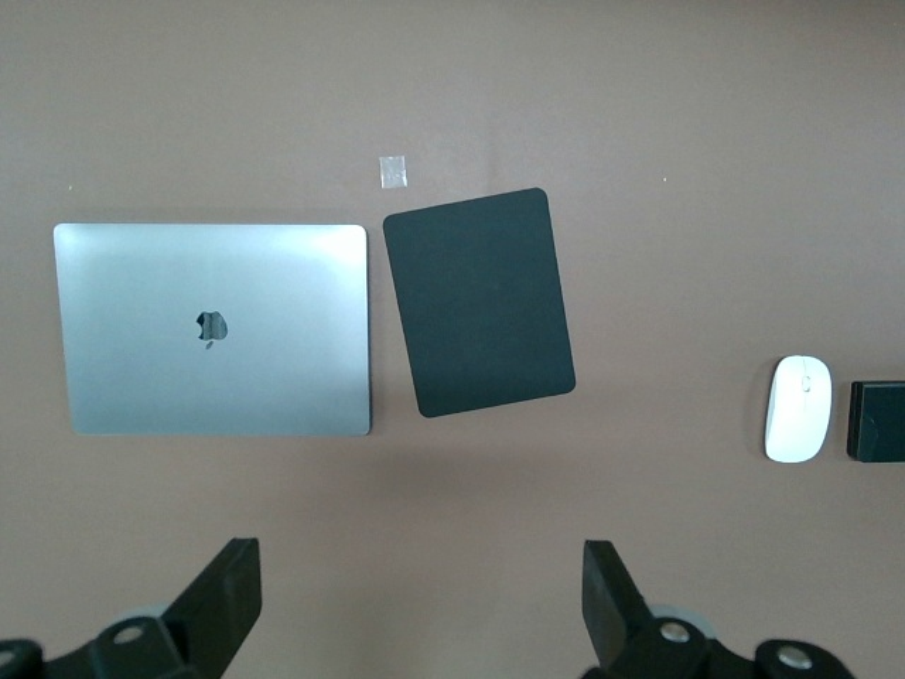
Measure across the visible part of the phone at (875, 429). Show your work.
Actual size ≈ 8.6 cm
Opposite edges: (875, 381), (875, 461)
Size in pixels = 461 - 381 = 80 px
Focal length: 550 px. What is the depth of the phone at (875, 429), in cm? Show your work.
Distance = focal length · actual size / size in pixels = 550 · 8.6 / 80 = 59.1 cm
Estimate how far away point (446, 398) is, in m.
0.56
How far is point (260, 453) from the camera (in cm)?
57.0
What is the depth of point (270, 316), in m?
0.54
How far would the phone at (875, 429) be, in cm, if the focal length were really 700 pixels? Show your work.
Distance = focal length · actual size / size in pixels = 700 · 8.6 / 80 = 75.2 cm
